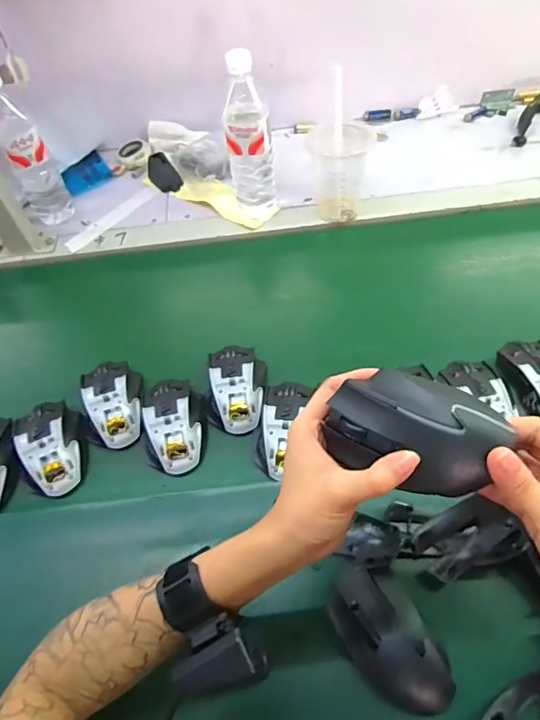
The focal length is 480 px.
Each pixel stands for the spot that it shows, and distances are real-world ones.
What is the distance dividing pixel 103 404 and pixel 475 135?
0.78 meters

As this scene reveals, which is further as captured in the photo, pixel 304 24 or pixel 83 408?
pixel 304 24

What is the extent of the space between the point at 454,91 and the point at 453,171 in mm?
194

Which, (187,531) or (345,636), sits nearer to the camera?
(345,636)

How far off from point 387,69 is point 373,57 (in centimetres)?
3.6

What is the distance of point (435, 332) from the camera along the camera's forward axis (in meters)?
0.69

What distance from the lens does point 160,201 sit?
32.20 inches

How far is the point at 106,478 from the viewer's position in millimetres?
544

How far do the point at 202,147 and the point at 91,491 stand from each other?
0.58 metres

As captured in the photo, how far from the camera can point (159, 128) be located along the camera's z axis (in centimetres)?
87.1

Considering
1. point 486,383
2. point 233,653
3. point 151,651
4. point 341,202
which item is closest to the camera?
point 233,653

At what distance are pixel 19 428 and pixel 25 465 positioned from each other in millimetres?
51

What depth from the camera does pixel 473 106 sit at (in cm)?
89.7

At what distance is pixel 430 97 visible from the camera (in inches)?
34.49

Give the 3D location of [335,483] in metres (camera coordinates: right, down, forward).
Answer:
(0.041, 0.076, 0.296)

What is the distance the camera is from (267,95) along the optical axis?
838 millimetres

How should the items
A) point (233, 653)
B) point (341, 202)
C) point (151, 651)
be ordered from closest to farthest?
point (233, 653) → point (151, 651) → point (341, 202)

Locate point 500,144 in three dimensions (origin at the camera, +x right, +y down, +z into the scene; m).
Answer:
(0.400, -0.374, 0.830)

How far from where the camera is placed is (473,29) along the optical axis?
0.81 m

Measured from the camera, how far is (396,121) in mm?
899

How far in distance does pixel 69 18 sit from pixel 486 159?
26.80 inches

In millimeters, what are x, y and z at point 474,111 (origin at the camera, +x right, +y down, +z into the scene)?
(380, -462, 887)

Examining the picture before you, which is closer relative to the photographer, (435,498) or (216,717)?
(216,717)
